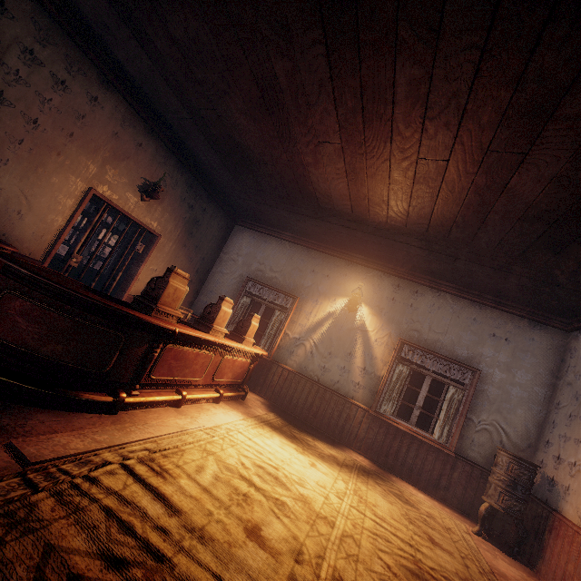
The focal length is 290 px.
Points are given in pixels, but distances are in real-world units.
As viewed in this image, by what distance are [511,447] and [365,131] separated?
5826 mm

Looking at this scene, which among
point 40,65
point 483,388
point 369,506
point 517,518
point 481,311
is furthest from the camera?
point 481,311

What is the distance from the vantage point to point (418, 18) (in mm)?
2186

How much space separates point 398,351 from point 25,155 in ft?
22.7

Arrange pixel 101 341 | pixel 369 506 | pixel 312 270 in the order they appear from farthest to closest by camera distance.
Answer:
1. pixel 312 270
2. pixel 369 506
3. pixel 101 341

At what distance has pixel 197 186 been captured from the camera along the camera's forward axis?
21.8 ft

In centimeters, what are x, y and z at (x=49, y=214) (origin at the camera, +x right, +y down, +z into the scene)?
(-362, -114, 436)

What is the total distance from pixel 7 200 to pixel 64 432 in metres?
3.48

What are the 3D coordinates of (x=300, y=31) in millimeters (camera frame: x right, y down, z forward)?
(95, -2370, 2656)

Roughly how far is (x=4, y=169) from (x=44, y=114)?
0.90 metres

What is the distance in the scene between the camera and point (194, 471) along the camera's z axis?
2.48m

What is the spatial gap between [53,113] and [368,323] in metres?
6.43

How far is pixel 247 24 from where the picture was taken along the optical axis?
283cm

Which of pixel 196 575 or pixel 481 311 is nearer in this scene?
pixel 196 575

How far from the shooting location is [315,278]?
7.17 metres

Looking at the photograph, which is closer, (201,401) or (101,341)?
(101,341)

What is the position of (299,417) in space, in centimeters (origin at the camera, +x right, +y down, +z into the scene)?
(19, 273, 626)

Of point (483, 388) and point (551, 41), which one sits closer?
point (551, 41)

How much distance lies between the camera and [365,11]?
7.52 ft

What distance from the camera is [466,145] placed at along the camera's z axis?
9.82 feet

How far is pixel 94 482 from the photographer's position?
186 cm

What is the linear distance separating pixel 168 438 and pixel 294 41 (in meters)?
4.04

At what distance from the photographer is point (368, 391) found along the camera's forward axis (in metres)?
6.07
